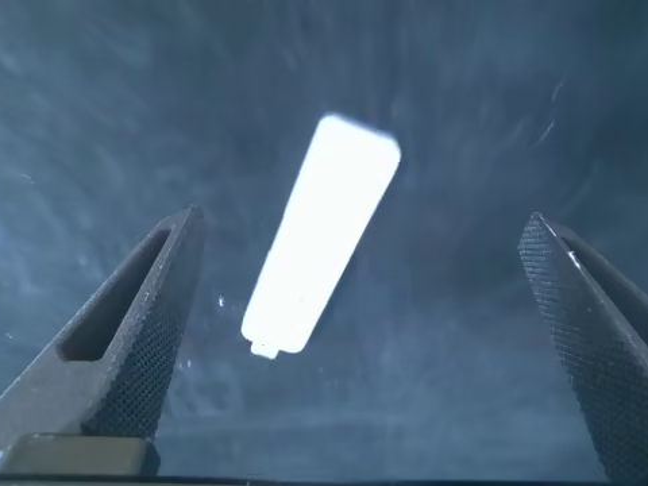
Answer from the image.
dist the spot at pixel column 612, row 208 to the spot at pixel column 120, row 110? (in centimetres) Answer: 21.9 cm
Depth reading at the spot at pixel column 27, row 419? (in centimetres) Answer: 6.7 cm
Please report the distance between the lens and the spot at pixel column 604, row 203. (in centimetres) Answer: 19.2 cm
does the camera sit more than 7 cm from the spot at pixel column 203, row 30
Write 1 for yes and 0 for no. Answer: 1
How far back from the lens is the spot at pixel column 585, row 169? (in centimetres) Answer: 18.5 cm
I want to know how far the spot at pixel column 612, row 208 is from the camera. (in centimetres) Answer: 19.4 cm
